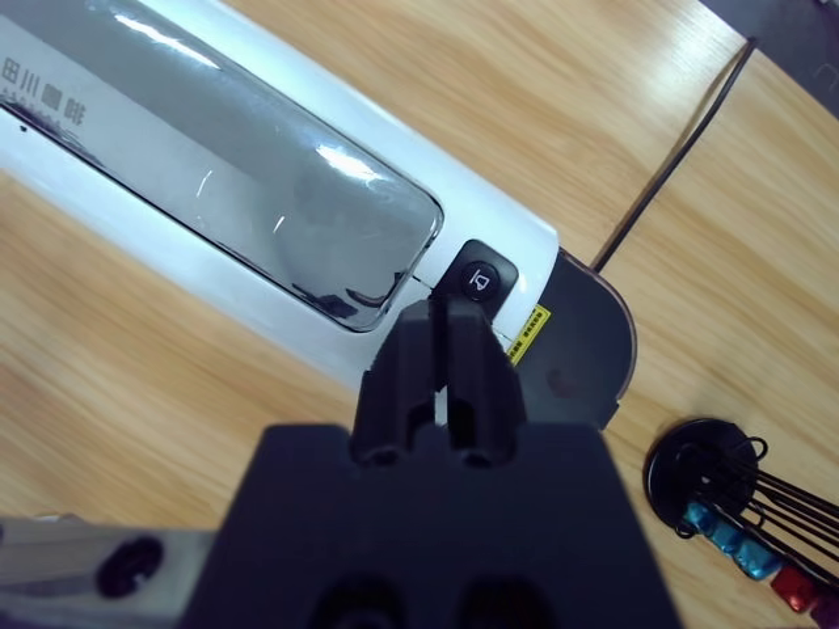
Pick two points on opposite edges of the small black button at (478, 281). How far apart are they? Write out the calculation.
Real size ≈ 1.2 cm
Edge pixels: (460, 281), (498, 281)
Apparent size = 498 − 460 = 38 px
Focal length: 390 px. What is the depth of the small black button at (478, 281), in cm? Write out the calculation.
Distance = focal length × real size / apparent size = 390 × 1.2 / 38 = 12.3 cm
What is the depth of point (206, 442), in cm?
33.8
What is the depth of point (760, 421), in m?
0.369
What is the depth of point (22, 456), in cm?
32.9
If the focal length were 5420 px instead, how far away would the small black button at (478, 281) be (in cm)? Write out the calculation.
Distance = focal length × real size / apparent size = 5420 × 1.2 / 38 = 171.2 cm
